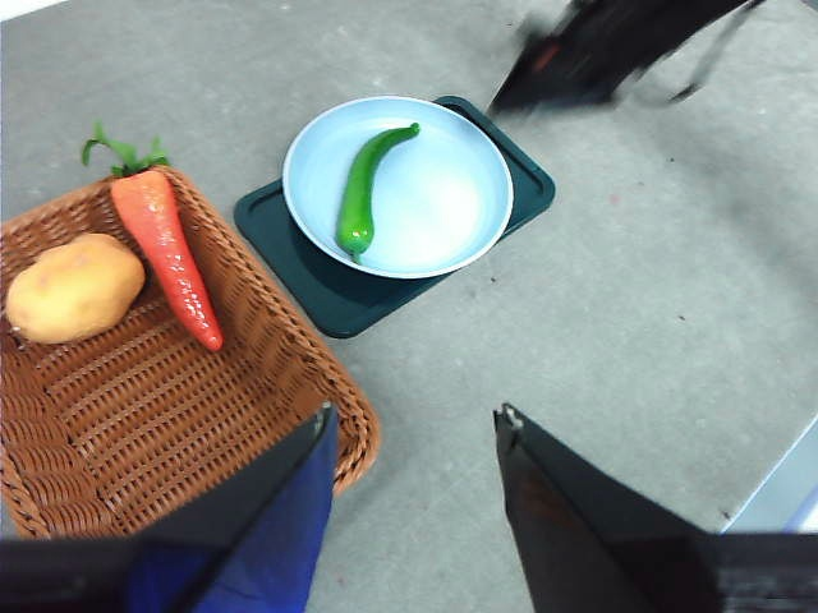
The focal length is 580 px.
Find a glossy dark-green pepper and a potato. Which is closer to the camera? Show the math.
Glossy dark-green pepper: pixel (355, 226), depth ≈ 48.5 cm
Potato: pixel (81, 286), depth ≈ 39.1 cm
Compare the depths: 39.1 < 48.5
Closer: potato
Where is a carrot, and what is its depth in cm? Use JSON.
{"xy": [143, 197], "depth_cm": 41.9}
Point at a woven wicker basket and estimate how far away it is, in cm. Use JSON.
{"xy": [129, 420], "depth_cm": 40.6}
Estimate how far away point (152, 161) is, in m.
0.46
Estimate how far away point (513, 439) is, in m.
0.11
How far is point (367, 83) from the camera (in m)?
0.62
